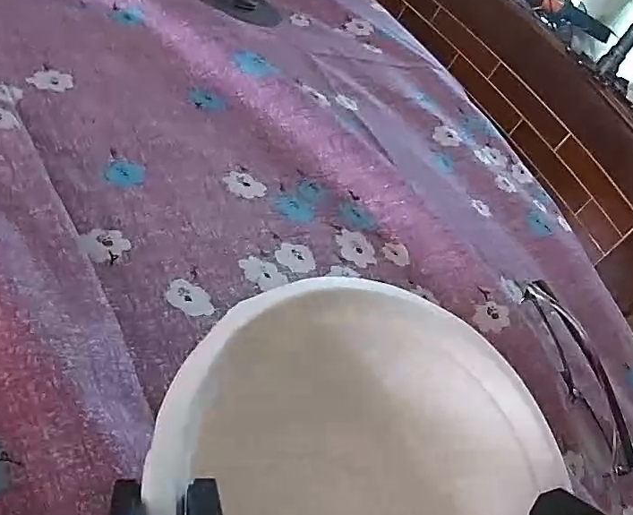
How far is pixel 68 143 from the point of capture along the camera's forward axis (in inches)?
9.08

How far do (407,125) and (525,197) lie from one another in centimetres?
11.8

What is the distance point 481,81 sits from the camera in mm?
1086

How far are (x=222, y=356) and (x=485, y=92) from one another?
1091 mm

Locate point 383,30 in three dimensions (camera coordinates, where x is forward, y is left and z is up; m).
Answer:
(0.546, -0.082, 0.237)

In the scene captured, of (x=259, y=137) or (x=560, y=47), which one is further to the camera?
(x=560, y=47)

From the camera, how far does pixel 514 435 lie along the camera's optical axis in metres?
0.180

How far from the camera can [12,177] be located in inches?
7.81

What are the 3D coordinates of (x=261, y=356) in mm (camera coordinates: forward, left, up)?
(153, 15, -28)

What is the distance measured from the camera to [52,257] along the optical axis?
0.184 meters

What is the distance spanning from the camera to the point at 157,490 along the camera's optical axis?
104mm

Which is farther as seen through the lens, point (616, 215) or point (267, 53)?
point (616, 215)

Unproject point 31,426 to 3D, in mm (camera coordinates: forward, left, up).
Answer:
(143, 84, -50)

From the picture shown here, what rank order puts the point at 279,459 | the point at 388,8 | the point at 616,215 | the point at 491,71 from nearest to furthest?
the point at 279,459 → the point at 616,215 → the point at 491,71 → the point at 388,8

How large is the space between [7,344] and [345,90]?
330 mm

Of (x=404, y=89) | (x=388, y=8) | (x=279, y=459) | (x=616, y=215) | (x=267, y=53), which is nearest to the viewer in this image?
(x=279, y=459)

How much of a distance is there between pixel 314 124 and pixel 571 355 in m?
0.227

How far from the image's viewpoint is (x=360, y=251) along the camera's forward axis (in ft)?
0.947

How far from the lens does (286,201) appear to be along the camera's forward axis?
0.282m

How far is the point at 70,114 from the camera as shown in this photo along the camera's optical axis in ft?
0.803

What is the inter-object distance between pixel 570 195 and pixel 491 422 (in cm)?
93.5

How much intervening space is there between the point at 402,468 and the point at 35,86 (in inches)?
9.59
